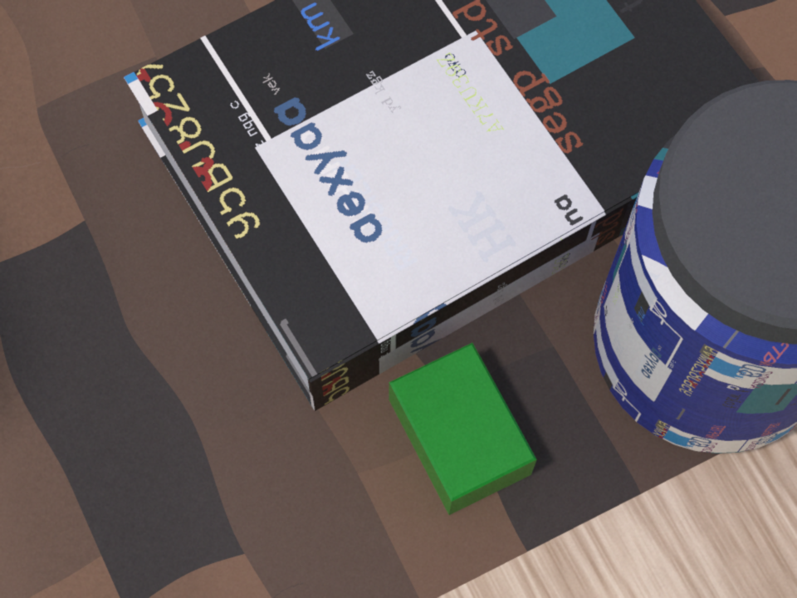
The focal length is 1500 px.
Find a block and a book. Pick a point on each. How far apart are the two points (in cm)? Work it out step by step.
Block: pixel (461, 428), depth ≈ 47.2 cm
Book: pixel (419, 155), depth ≈ 49.3 cm
Gap across the image ≈ 8.9 cm
Depth gap = 49.3 - 47.2 = 2.1 cm
Total distance = √(gap across the image² + depth gap²) = √(8.9² + 2.1²) = 9.1 cm
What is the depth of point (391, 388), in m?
0.479
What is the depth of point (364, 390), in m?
0.498
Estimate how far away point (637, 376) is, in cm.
46.0
